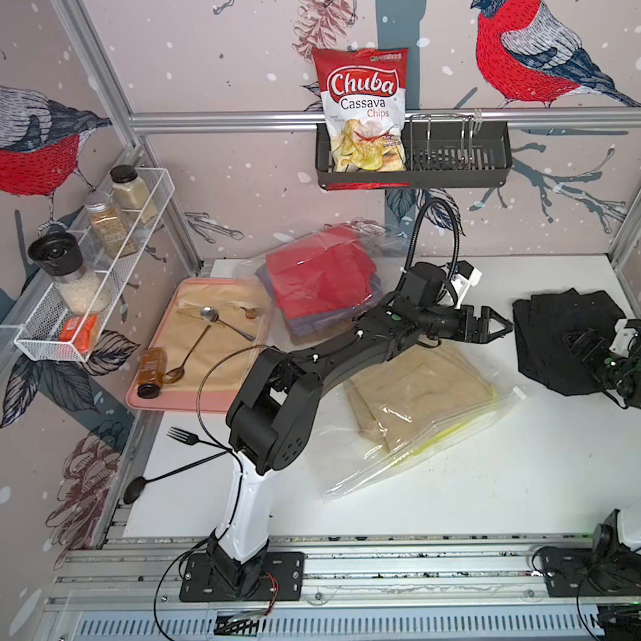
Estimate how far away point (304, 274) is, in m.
1.076
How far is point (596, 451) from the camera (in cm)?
88.5
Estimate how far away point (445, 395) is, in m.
0.892
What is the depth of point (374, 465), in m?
0.813
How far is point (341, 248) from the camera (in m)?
1.084
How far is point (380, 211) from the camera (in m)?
1.178
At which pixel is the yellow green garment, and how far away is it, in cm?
(455, 425), 87.5 cm
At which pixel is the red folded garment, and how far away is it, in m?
(331, 271), 1.066 m
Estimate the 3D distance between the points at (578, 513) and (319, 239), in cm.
82.8
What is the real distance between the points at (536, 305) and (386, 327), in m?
0.517
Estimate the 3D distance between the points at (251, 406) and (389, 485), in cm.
40.4
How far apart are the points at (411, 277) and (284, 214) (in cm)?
58.6
